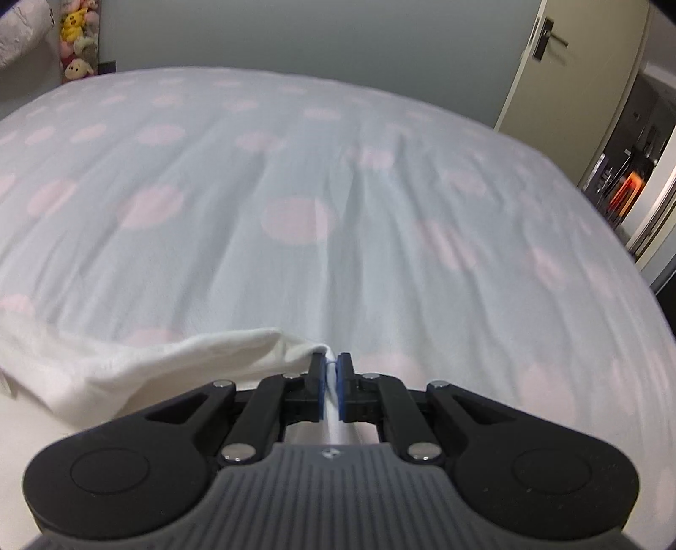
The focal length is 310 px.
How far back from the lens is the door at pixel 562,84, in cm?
102 cm.

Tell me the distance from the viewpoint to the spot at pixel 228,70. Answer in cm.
67 cm.

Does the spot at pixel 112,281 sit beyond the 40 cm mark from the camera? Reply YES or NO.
NO.

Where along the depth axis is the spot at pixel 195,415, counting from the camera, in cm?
7 cm.

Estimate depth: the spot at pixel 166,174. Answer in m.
0.30 m.

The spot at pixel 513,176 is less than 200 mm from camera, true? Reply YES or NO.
NO.

